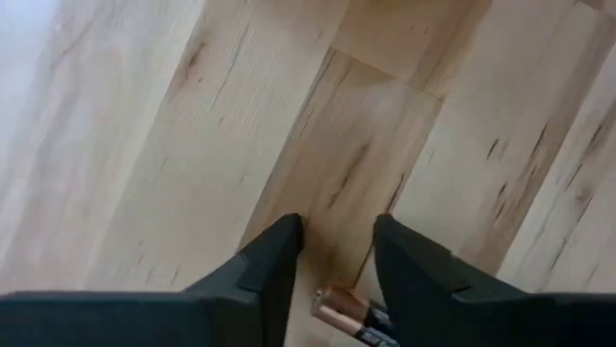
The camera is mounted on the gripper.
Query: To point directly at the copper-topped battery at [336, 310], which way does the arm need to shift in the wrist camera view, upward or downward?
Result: Down.
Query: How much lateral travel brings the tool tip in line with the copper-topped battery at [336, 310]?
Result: Left 0.2 cm.
